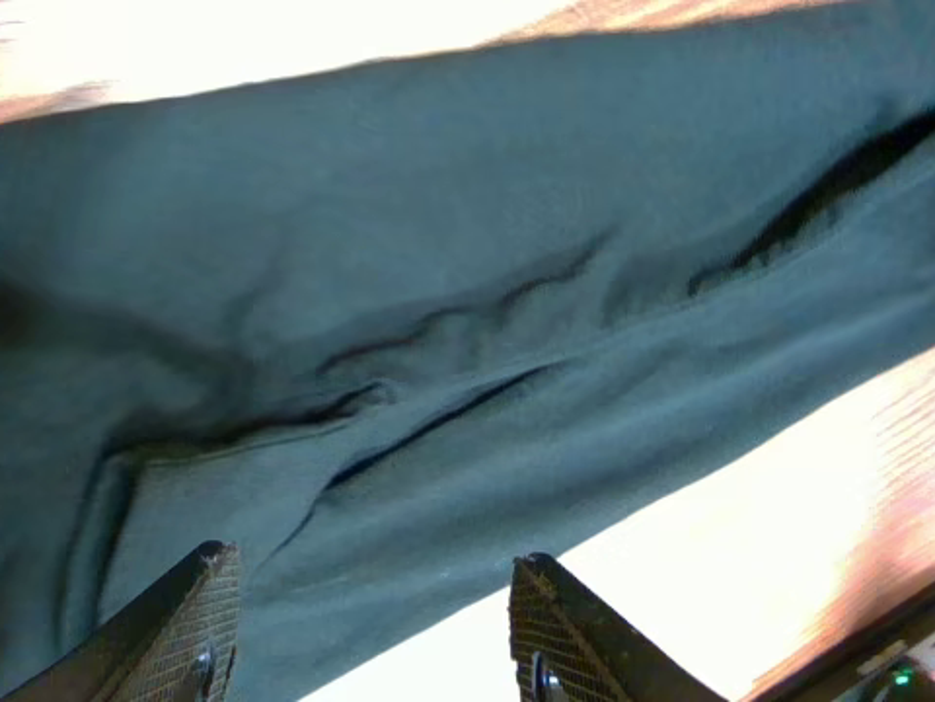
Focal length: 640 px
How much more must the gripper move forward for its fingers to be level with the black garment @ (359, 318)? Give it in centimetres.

Roughly 14 centimetres

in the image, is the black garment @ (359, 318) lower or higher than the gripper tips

Higher

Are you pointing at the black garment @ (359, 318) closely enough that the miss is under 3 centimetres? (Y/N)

Y

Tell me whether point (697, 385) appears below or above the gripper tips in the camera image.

Above

